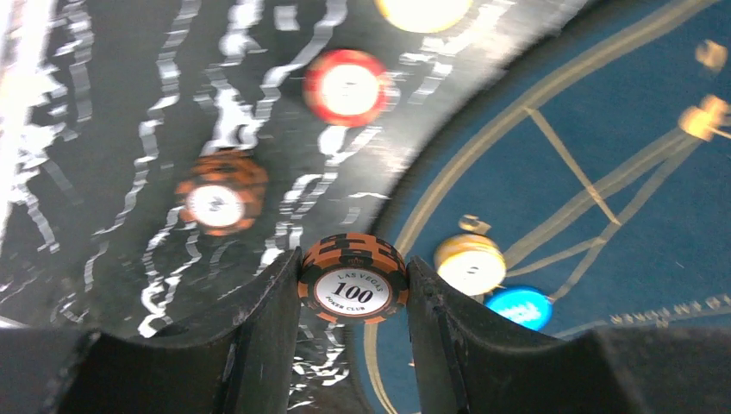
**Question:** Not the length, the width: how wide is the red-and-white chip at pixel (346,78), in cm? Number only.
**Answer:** 4.3

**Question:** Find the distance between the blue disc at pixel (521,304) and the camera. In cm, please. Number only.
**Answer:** 27.3

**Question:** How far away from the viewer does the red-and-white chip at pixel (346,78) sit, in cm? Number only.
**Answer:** 18.9

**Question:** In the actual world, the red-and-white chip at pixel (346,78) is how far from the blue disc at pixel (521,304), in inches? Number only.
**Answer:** 8.0

